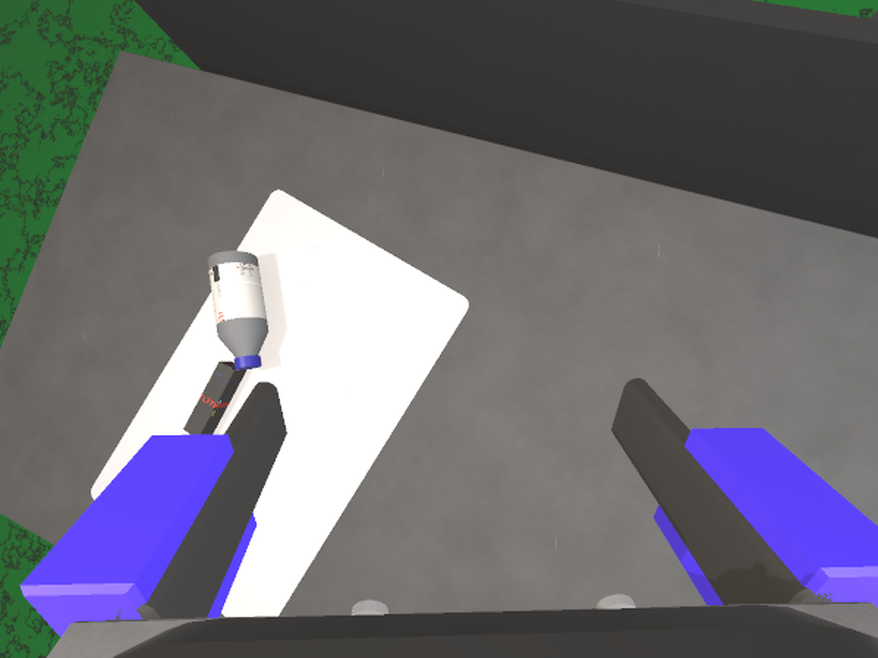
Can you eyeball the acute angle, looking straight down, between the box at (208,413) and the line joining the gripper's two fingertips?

approx. 61°

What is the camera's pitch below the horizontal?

approx. 79°

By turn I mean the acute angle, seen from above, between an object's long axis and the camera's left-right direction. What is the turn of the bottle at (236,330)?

approx. 78°

